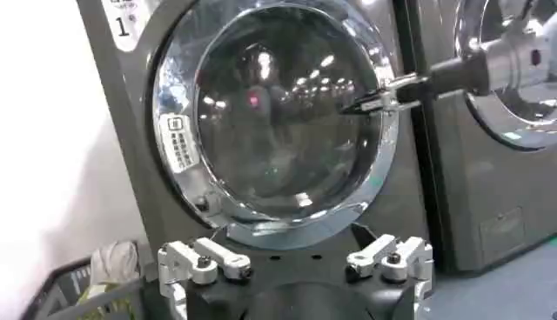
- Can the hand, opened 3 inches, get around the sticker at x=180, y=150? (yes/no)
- yes
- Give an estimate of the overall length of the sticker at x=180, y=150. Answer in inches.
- around 4.0 inches
